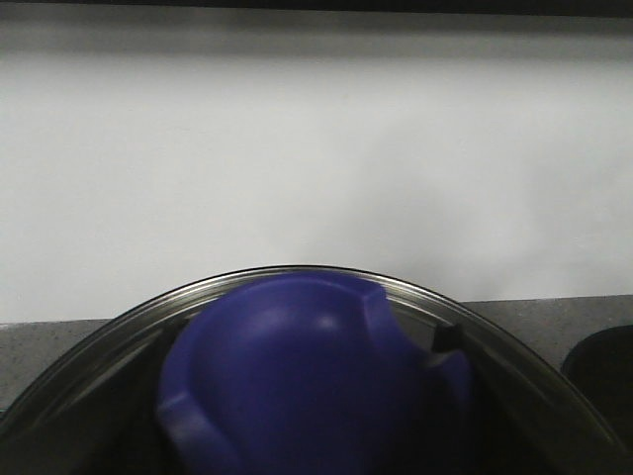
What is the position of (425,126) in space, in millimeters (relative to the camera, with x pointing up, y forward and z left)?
(75, 399, -89)

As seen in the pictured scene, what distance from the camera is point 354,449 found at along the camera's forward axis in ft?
0.317

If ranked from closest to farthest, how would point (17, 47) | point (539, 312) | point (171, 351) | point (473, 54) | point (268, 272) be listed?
point (171, 351), point (268, 272), point (17, 47), point (473, 54), point (539, 312)

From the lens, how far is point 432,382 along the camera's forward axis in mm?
100

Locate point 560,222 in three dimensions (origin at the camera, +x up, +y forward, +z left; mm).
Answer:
(-4, 473, -234)

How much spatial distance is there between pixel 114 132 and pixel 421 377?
33.8cm

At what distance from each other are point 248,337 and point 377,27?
11.72 inches

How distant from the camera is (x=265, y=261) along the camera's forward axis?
466 mm

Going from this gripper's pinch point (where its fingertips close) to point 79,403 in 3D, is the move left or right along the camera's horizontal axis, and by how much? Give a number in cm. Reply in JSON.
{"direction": "left", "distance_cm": 3.6}

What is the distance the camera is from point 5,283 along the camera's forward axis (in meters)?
0.447

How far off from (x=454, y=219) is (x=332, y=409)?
0.380m

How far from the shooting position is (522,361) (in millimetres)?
158

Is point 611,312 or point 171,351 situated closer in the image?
point 171,351

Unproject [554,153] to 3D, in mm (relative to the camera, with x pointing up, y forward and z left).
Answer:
(56, 427, -206)

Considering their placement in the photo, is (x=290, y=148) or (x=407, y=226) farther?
(x=407, y=226)

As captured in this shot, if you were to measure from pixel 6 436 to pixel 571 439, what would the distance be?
0.469ft

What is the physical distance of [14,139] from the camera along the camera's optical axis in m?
0.368

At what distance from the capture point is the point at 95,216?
415 millimetres

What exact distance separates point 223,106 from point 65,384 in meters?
0.261

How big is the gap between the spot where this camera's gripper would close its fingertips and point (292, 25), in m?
0.282

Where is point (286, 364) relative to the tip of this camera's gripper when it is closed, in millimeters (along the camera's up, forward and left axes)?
(1, -10, 6)

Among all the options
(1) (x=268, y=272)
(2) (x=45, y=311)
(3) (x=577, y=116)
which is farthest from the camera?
(2) (x=45, y=311)

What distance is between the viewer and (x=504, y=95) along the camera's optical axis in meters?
0.391

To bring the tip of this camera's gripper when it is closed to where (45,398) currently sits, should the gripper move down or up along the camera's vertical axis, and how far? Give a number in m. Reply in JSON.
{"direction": "down", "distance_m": 0.019}

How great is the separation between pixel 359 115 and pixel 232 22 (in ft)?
0.384

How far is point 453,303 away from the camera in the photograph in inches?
6.90
